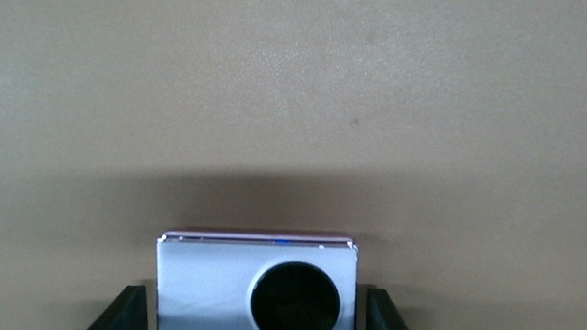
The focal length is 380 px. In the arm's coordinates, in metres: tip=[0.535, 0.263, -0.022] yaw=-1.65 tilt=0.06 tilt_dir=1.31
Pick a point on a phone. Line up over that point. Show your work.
Phone: pixel (257, 305)
Going straight down, the gripper lands at: (257, 296)
Offset right in the picture ≈ 0.003 m
Offset up in the picture ≈ 0.010 m (as if seen from straight overhead; perspective puts the point's pixel below the landing spot)
Picture right, in the arm's axes = (cos(yaw), sin(yaw)) = (cos(-1.65), sin(-1.65)) = (-0.079, -0.997)
Picture up, in the arm's axes = (-sin(yaw), cos(yaw)) = (0.997, -0.079)
Move = offset right × picture right + offset up × picture up = 0.003 × (-0.079, -0.997) + 0.010 × (0.997, -0.079) = (0.010, -0.004) m
Target = tip + move = (0.535, 0.263) + (0.010, -0.004) = (0.545, 0.259) m
Distance to move = √(0.010² + (-0.004)²) = 0.011 m
Already lined up (within 0.02 m)? 0.011 < 0.02, so yes
